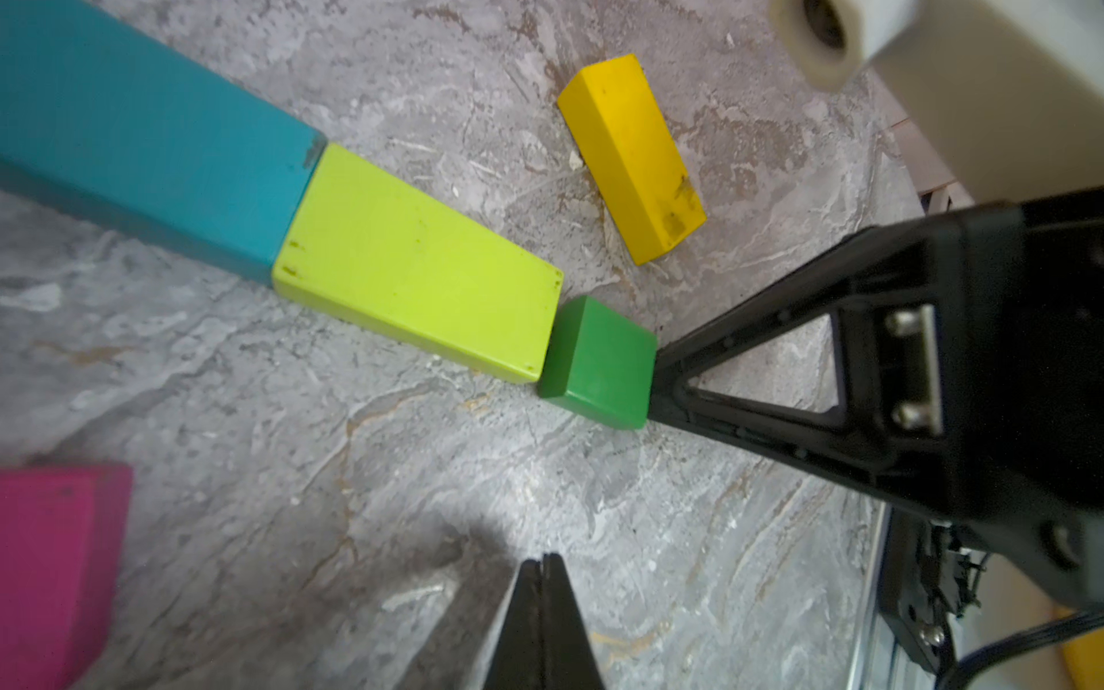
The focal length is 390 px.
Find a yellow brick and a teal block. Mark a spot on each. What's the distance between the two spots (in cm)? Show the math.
Yellow brick: pixel (385, 260), depth ≈ 8.0 cm
Teal block: pixel (135, 142), depth ≈ 6.2 cm
Offset in the image plane ≈ 3.6 cm
Depth offset = 8.0 - 6.2 = 1.8 cm
Straight-line distance = √(offset in the image plane² + depth offset²) = √(3.6² + 1.8²) = 4.0 cm
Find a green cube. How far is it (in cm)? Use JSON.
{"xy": [600, 363], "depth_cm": 10.7}
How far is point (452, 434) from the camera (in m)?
0.098
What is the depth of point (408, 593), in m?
0.089
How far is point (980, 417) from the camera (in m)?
0.082
